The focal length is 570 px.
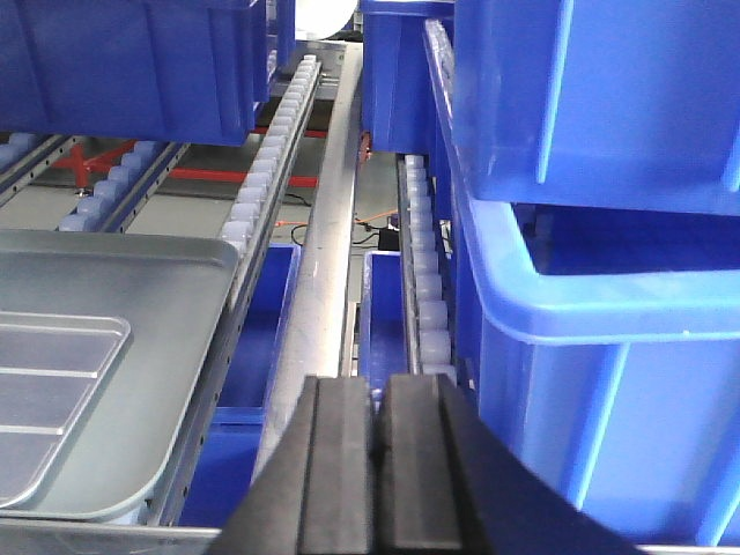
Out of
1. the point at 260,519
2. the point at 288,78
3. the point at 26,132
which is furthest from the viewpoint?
the point at 288,78

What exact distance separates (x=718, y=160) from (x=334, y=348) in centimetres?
23.0

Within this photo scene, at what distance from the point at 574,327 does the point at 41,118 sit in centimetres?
71.3

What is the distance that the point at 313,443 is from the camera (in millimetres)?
90

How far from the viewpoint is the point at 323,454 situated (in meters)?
0.09

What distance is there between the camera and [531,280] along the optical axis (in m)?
0.20

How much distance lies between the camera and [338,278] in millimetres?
434

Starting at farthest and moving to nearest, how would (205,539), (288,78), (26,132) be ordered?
(288,78) → (26,132) → (205,539)

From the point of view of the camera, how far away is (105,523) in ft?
0.85

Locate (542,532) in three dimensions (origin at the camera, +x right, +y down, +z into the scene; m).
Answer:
(0.020, 0.031, 0.065)

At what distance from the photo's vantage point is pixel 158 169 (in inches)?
27.07

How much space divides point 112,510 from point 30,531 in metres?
0.04

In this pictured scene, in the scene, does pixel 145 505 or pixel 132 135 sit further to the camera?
pixel 132 135

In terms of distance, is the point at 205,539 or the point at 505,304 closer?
the point at 505,304

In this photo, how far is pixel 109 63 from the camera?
0.66 meters

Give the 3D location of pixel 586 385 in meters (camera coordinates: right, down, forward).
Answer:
(0.082, 0.048, 0.215)

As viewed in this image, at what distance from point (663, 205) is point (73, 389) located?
0.34 metres

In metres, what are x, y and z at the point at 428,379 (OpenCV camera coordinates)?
(0.011, 0.023, 0.108)

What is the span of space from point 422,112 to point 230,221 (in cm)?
26.7

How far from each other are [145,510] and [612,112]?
0.933 ft

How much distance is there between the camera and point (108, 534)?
0.844 ft

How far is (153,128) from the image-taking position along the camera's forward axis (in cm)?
70.4
